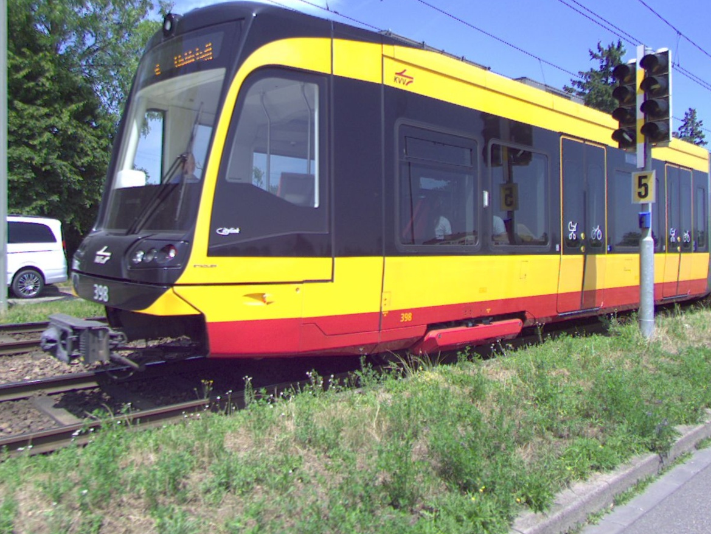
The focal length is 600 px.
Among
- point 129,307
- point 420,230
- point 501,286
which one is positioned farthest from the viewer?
point 501,286

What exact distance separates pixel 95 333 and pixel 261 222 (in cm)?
172

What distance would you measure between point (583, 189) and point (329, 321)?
15.2 ft

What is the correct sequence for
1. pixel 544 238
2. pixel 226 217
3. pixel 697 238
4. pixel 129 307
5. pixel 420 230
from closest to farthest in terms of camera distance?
1. pixel 129 307
2. pixel 226 217
3. pixel 420 230
4. pixel 544 238
5. pixel 697 238

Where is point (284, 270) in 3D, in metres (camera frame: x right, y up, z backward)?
(-0.61, -0.02, -5.10)

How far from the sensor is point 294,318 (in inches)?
205

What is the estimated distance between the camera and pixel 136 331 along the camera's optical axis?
17.3 feet

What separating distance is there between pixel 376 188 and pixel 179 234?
201 cm

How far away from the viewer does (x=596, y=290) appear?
30.8 ft

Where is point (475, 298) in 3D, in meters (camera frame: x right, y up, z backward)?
(1.34, -0.33, -7.06)

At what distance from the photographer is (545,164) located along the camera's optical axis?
8180 mm

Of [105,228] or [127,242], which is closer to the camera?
[127,242]

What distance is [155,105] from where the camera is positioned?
6.48m

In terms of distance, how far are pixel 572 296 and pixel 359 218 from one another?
14.8 ft

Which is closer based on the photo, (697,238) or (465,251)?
(465,251)

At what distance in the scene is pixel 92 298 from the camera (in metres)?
4.72

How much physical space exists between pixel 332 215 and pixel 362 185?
416mm

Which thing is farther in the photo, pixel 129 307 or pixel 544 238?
pixel 544 238

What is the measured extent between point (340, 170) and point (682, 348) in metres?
4.78

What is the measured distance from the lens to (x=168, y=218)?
4620 millimetres

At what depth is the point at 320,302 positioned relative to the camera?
5.41 meters

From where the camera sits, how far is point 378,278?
19.1 ft

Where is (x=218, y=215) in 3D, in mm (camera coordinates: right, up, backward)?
(-1090, 393, -4683)
